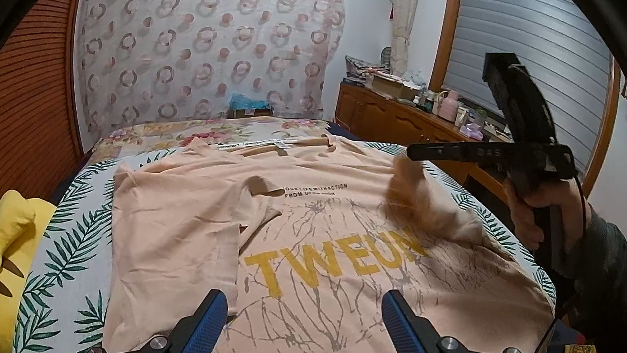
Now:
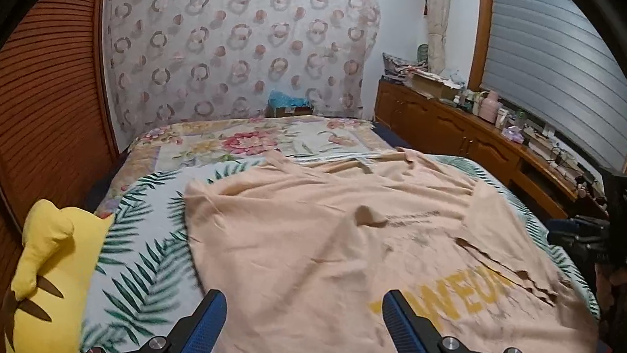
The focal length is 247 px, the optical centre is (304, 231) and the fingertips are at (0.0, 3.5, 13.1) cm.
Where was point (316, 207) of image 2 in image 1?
[218, 180]
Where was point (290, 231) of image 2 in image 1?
[189, 199]
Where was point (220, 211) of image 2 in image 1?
[138, 185]
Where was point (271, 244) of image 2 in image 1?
[171, 208]
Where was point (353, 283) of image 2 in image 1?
[229, 237]
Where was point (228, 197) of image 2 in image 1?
[145, 173]
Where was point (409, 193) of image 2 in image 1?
[321, 171]
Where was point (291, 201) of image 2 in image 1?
[199, 176]
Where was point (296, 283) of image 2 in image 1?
[179, 235]
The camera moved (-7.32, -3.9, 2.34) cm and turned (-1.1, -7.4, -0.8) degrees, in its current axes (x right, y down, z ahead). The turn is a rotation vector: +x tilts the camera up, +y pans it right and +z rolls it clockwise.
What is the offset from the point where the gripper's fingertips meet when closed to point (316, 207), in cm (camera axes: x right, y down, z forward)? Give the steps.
Match in image 1: (218, 180)
Lens distortion: too large to triangulate
Depth by eye: about 24.2 cm
Right of the camera = (x - centre x) * depth / focal length = (316 - 304) * 24.2 / 247 = 1.2 cm
Down from the camera = (y - centre y) * depth / focal length = (207 - 231) * 24.2 / 247 = -2.4 cm
From the fingertips = (right, down, depth) - fingertips = (1.2, -2.4, 24.2) - (0.0, 3.5, 13.1) = (1.2, -5.9, 11.1) cm
Between the fingers? no
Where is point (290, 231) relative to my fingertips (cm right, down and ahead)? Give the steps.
Match in image 1: (189, 199)
Lens distortion: too large to triangulate
Depth by eye: about 21.6 cm
Right of the camera = (x - centre x) * depth / focal length = (290 - 304) * 21.6 / 247 = -1.2 cm
Down from the camera = (y - centre y) * depth / focal length = (231 - 231) * 21.6 / 247 = 0.0 cm
From the fingertips = (right, down, depth) - fingertips = (-1.2, 0.0, 21.6) - (0.0, 3.5, 13.1) = (-1.2, -3.5, 8.5) cm
Between the fingers? no
